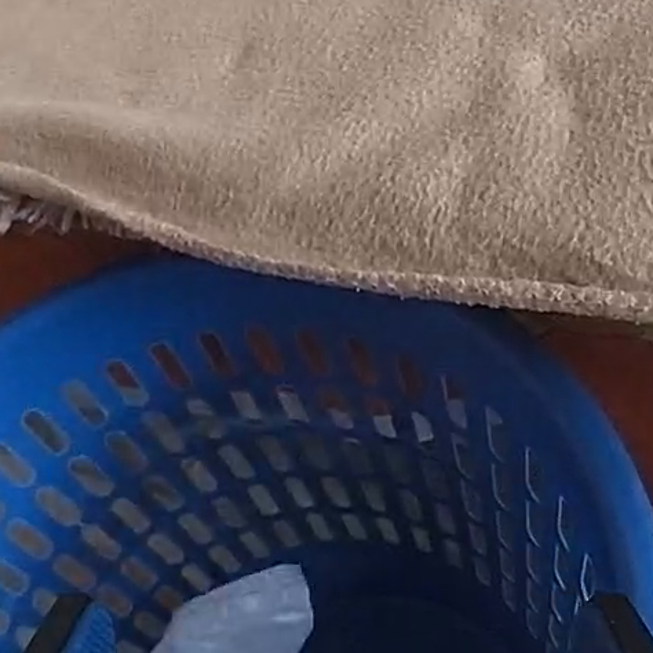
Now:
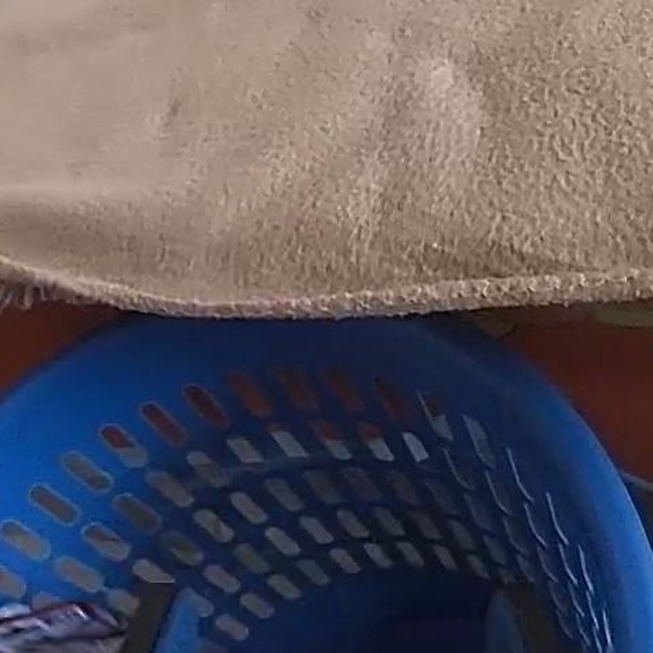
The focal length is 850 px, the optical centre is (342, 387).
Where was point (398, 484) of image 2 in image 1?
[394, 461]
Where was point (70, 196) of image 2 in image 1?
[130, 125]
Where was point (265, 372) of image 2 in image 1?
[285, 331]
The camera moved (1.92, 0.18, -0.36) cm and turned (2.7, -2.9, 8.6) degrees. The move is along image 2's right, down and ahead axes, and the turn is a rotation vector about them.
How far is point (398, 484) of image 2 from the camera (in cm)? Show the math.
Match in image 1: (394, 461)
Lens distortion: small
Corrected for the turn = (394, 461) rotated by (-2.7, 2.9, -8.6) degrees = (451, 490)
Shift in x = 451 − 398 = 53 px
Pixels from centre = 451 − 342 = 109 px
Depth = (focal length × move right − pixels from centre × move ahead) / shift = (850 × 1.92 − 109 × (-0.36)) / 53 = (1632 − (-39.24)) / 53 = 1671.24 / 53 = 31.5 cm
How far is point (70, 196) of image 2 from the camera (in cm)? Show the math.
Match in image 1: (130, 125)
Lens distortion: too large to triangulate
Estimated depth ≈ 20.6 cm
